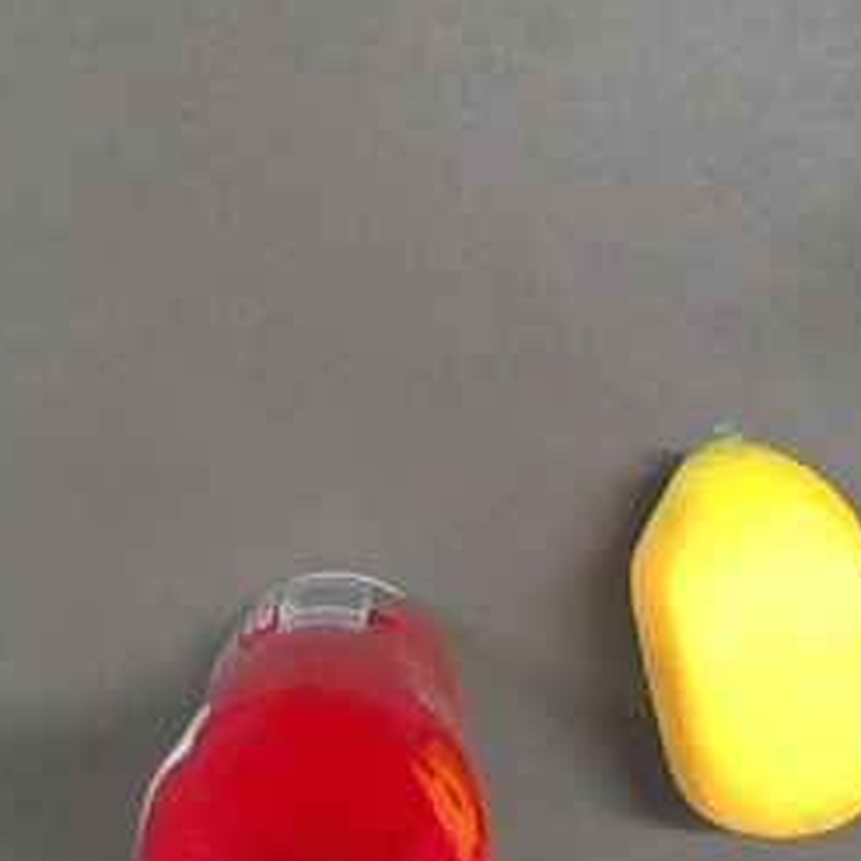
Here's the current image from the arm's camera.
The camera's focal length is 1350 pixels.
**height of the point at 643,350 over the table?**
0.0 inches

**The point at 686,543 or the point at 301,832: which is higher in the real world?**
the point at 301,832

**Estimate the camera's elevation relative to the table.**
11.8 inches

